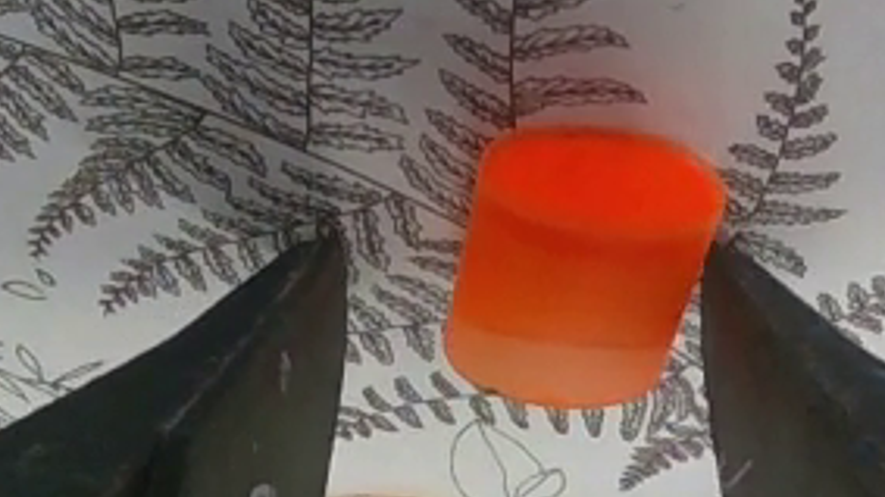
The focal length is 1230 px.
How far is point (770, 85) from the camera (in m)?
0.13
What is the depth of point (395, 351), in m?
0.16
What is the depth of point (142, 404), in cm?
9.3
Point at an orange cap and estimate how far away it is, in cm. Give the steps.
Location: (592, 223)
Edges: (467, 244), (690, 290)
Size in the image = √((690 − 467)² + (290 − 244)²) = 228 px
Real size ≈ 2.5 cm
Depth = focal length × real size / size in the image = 1230 × 2.5 / 228 = 13.5 cm
